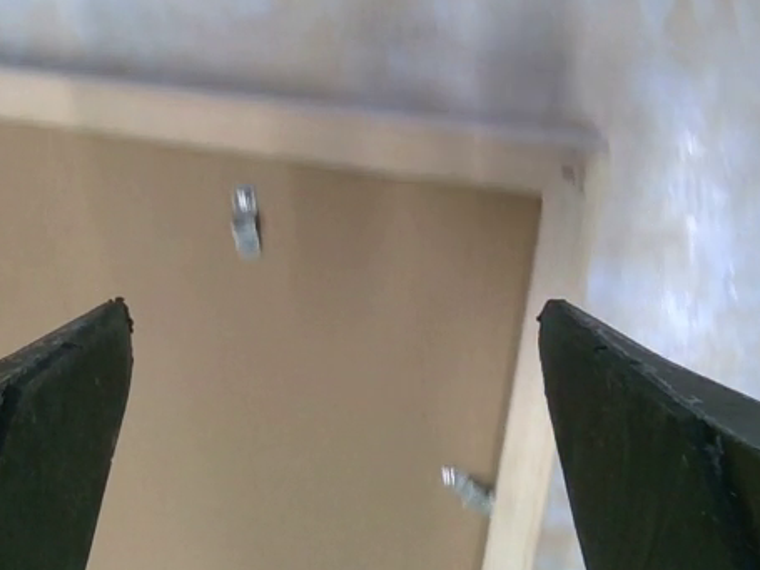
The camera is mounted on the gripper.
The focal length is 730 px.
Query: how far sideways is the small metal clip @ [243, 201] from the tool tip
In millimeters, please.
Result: 32 mm left
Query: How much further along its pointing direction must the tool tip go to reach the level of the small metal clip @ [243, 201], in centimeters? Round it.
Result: 7 cm
